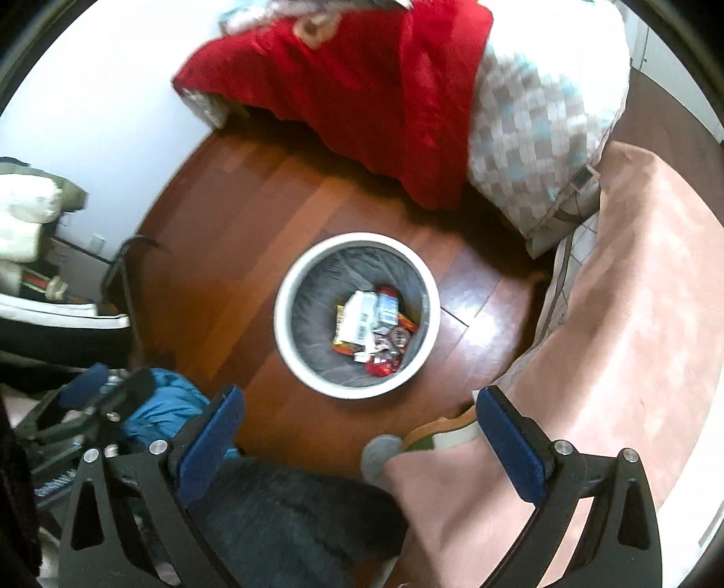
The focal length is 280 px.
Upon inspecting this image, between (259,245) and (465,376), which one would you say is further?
(259,245)

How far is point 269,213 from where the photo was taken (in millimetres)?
844

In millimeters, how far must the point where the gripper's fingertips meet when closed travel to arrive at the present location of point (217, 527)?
206

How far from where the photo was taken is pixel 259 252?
813 millimetres

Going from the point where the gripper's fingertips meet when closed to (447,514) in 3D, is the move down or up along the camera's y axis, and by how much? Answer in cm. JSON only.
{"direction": "down", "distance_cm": 14.6}

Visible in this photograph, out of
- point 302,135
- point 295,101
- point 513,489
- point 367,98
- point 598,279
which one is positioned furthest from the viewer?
point 302,135

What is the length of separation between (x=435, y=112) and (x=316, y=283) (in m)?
0.354

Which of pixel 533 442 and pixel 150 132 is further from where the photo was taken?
pixel 150 132

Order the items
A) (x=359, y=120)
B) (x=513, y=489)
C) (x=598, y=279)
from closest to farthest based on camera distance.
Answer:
(x=513, y=489), (x=598, y=279), (x=359, y=120)

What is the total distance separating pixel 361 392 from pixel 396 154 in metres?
0.483

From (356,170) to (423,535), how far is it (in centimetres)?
86.7

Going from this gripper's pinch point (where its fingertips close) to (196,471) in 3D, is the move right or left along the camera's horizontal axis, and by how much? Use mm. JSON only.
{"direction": "left", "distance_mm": 51}

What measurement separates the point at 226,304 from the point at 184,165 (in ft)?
2.992

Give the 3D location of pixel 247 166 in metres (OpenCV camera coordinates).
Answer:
(-0.450, -0.570, 0.959)

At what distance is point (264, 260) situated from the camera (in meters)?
0.799

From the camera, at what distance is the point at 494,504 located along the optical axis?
6.29 inches

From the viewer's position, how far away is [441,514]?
19.0 centimetres

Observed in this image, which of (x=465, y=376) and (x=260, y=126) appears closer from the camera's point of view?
(x=465, y=376)

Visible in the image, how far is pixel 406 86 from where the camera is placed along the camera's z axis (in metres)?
0.334

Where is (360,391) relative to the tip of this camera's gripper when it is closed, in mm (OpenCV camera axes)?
(0, 75, 232)

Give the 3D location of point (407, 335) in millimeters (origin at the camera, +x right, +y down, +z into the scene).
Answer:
(90, 52, 517)

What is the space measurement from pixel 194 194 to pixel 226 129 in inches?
16.98

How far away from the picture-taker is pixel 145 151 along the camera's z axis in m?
0.867

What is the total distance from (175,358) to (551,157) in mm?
1133

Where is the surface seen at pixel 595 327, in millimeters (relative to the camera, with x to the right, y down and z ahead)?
(210, 18, 183)

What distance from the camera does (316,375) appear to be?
39.2 cm

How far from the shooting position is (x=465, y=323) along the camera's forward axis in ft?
1.952
